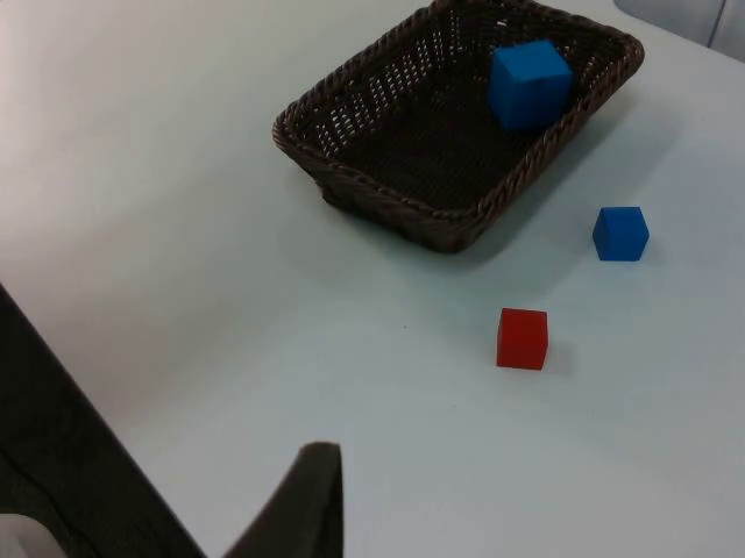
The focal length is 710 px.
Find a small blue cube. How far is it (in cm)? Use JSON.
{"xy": [531, 76], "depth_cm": 57.8}
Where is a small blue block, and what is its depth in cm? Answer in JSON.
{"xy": [622, 233], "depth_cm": 51.3}
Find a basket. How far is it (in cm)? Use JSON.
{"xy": [402, 144], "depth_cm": 61.2}
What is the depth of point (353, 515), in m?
0.405
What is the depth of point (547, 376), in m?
0.465
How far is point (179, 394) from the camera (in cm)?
46.2
